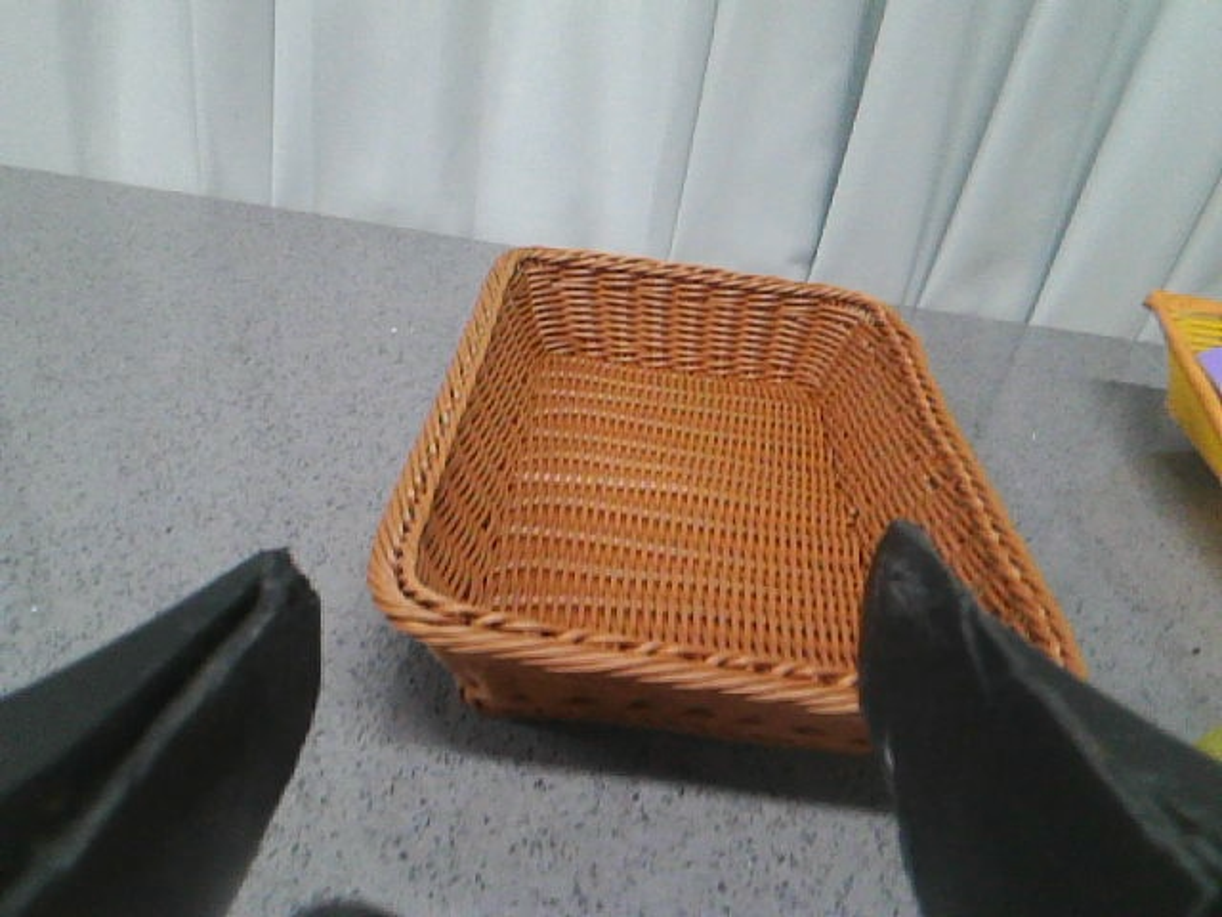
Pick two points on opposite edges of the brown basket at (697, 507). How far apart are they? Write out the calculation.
Physical size ≈ 24.6 cm
Opposite edges: (405, 466), (1018, 536)
Apparent size = √((1018 - 405)² + (536 - 466)²) = 617 px
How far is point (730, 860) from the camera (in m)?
0.307
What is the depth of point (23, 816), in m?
0.062
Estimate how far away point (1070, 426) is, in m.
0.619
